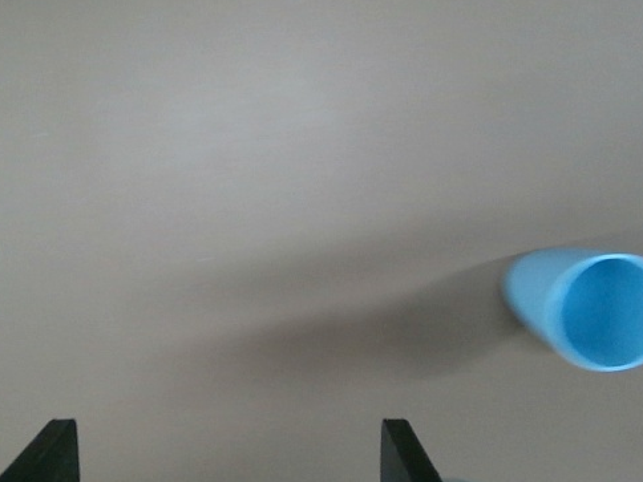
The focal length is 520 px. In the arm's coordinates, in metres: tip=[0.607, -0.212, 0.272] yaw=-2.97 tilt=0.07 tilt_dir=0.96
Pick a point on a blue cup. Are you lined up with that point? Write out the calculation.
Blue cup: at (606, 308)
Going straight down, the gripper lands at: (266, 265)
Offset right in the picture: about 0.259 m
Offset up in the picture: about -0.030 m
Picture right, in the arm's axes = (cos(yaw), sin(yaw)) = (cos(-2.97), sin(-2.97)) = (-0.985, -0.171)
Picture up, in the arm's axes = (-sin(yaw), cos(yaw)) = (0.171, -0.985)
Move = offset right * picture right + offset up * picture up = 0.259 * (-0.985, -0.171) + (-0.030) * (0.171, -0.985) = (-0.260, -0.015) m
Target = tip + move = (0.607, -0.212) + (-0.260, -0.015) = (0.347, -0.227) m
Length of the move = sqrt((-0.260)^2 + (-0.015)^2) = 0.260 m
Lined up (within 0.02 m)? 0.260 >= 0.02, so no
